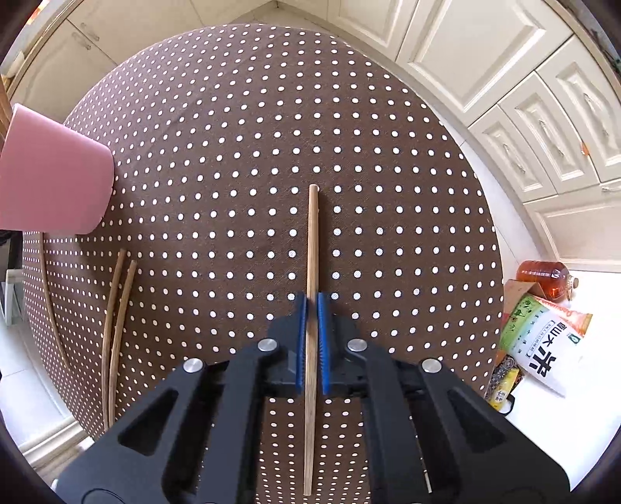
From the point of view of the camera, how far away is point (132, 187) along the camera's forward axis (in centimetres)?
15.4

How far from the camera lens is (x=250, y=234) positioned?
0.495ft

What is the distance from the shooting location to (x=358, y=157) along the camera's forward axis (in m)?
0.15

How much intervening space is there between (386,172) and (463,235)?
0.233 feet

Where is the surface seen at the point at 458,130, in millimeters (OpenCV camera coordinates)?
(648, -483, 835)

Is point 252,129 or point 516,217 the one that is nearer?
point 252,129

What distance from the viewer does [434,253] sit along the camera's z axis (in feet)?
0.48

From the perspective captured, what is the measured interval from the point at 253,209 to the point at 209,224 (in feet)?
0.11

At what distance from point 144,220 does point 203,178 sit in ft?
0.20

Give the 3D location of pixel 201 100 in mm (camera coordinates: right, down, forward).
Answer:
(-89, -112, 154)

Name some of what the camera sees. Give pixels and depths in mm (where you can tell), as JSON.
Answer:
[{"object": "oil bottle", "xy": [543, 277]}, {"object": "table", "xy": [272, 116], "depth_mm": 151}]

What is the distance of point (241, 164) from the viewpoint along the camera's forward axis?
15.1 centimetres

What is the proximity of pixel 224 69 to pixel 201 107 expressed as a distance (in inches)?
1.63

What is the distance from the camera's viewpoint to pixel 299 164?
15.0 cm

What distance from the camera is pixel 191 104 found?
153 mm

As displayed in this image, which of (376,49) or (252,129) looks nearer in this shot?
(252,129)

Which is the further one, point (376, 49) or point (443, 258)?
point (376, 49)

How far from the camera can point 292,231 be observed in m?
0.15
